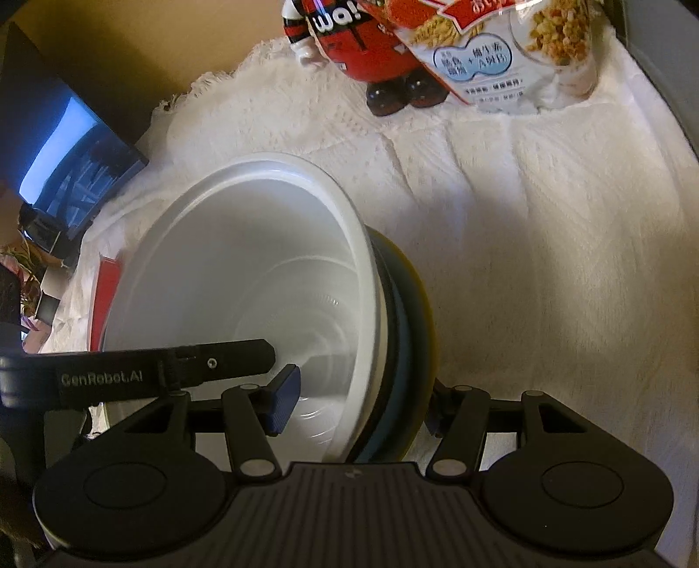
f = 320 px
Query: Out of the point seen at (161,367) and point (151,490), which one is the farther away?
Result: The farther one is the point seen at (161,367).
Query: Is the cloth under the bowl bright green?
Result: No, the cloth is a pale cream color.
Query: distance camera point (539,267)
(in centimeters)
Result: Point (539,267) sits about 16.6 cm away.
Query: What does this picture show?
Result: A black gripper holds or reaches around a white bowl, which is tipped on its side against other bowls on a pale cloth.
Query: Of point (225,200) and point (539,166), which lies nearer to the camera?
Result: Closer: point (225,200)
Query: what is distance of point (122,320) to the camera
(in centimeters)
Result: Around 12.9 cm.
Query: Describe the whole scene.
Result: A white bowl, with darker bowls nested behind it, is tipped on its side on a cream-colored cloth, with a black gripper in the foreground. At the top are a red and black figure and a printed food packet. A dark screen-like object with a blue glow is at the upper left.
